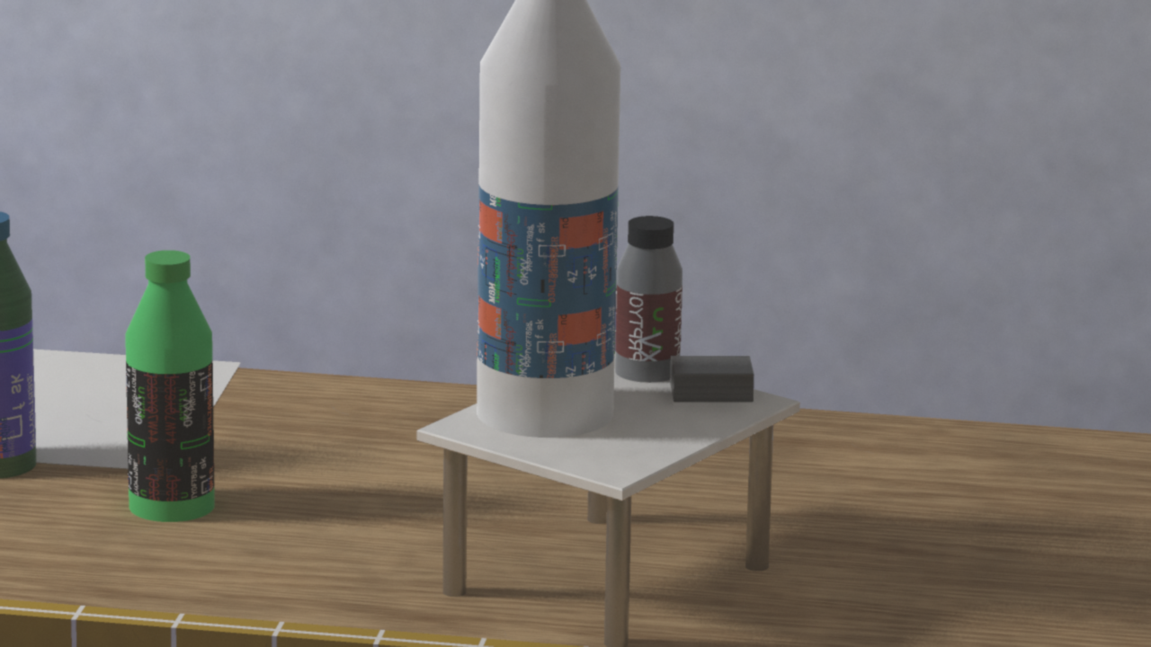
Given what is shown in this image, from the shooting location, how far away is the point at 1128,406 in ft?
10.882

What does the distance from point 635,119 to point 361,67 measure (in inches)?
8.83

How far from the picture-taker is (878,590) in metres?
2.698

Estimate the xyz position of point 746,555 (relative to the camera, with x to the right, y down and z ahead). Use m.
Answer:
(0.112, 0.152, 2.726)

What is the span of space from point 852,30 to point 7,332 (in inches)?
30.53

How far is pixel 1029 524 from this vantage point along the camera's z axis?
2809 millimetres

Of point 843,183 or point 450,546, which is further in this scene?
point 843,183

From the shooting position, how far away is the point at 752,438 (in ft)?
8.847

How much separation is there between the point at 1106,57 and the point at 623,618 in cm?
83.0

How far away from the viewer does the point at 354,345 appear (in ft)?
11.173

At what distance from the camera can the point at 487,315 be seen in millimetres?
2624

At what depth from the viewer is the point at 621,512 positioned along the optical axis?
2574 millimetres

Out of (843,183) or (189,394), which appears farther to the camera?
(843,183)

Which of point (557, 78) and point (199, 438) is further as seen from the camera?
point (199, 438)

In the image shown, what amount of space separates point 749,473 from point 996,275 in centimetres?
64.5

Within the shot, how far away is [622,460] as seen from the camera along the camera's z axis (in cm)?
259.5

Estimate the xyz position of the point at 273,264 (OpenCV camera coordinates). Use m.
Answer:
(-0.246, -0.048, 3.393)

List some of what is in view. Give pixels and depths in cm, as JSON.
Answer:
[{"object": "block", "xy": [711, 378], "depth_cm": 268.9}]
